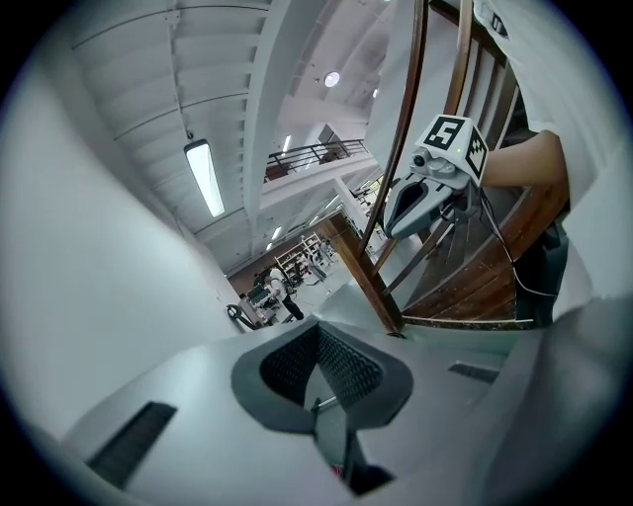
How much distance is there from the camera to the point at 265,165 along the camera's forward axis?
1705 millimetres

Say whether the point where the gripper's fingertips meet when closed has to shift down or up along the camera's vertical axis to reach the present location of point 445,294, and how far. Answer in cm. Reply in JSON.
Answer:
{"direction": "down", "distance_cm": 25.7}

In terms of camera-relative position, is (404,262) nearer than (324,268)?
Yes

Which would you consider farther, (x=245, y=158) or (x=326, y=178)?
(x=326, y=178)

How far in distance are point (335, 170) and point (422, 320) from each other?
3.93 meters

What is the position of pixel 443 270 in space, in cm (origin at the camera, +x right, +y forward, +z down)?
(105.2, 100.3, 16.6)

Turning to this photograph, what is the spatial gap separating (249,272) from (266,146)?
4786 millimetres

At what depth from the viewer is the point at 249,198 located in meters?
2.19

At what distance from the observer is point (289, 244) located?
589.2 cm

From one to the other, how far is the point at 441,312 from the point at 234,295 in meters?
3.22

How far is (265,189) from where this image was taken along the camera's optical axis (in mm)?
2848

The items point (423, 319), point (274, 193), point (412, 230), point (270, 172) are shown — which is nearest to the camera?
point (412, 230)

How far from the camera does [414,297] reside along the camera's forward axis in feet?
3.98

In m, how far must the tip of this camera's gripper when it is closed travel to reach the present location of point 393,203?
0.20

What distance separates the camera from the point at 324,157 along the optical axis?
4154 mm

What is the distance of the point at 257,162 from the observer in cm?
156.2

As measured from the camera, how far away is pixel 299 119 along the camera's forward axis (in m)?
3.96

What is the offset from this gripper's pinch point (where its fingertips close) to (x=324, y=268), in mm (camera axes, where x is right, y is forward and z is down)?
(327, 5330, 617)

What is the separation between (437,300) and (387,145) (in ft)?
6.37

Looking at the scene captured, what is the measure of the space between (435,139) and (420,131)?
198.5cm

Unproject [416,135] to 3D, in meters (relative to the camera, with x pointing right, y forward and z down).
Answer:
(1.227, 1.338, -1.393)

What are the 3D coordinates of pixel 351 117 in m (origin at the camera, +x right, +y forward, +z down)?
(1.512, 4.967, -5.637)

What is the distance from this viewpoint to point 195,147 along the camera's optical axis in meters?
0.74

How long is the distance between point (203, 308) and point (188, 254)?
81.5 cm

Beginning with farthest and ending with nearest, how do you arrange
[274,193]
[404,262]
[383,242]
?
1. [383,242]
2. [274,193]
3. [404,262]

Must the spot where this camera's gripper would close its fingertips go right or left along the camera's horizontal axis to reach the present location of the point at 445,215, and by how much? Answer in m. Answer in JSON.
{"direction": "right", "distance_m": 0.166}

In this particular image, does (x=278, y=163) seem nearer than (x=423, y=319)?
No
